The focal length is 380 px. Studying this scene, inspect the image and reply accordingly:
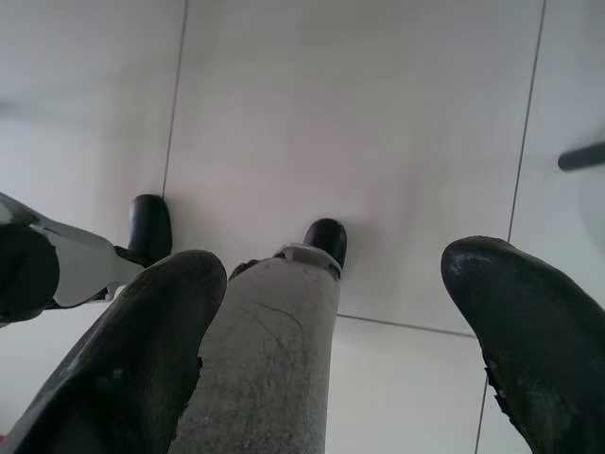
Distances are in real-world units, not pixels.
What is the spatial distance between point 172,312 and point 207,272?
0.019m

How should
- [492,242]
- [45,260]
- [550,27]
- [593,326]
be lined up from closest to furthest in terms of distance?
[593,326] → [492,242] → [45,260] → [550,27]

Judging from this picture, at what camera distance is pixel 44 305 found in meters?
0.349

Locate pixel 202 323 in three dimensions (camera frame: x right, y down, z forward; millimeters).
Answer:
(-23, 23, 89)

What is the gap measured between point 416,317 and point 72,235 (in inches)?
18.39

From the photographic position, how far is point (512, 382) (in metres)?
0.076

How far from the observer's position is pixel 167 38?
2.088ft

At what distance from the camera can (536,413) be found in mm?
70

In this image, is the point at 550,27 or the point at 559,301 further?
the point at 550,27

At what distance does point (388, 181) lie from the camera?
0.578 meters

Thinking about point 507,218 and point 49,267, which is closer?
point 49,267

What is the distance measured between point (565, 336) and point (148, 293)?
0.074 metres

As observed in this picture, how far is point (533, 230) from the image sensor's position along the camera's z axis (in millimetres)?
546

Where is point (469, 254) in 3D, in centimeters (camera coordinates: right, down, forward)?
(3.8, 0.7, 8.7)

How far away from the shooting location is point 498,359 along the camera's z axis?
0.080m

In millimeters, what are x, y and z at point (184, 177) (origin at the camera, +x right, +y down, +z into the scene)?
(-195, -78, 634)

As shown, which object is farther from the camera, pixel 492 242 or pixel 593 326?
pixel 492 242

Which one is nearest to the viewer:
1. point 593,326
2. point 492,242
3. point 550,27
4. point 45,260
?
point 593,326

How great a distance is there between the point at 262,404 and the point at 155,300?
0.052 metres

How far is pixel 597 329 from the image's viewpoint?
61 millimetres

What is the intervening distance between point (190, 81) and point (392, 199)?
15.03 inches

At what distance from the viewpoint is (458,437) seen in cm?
57.3

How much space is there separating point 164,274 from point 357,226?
52.0 centimetres
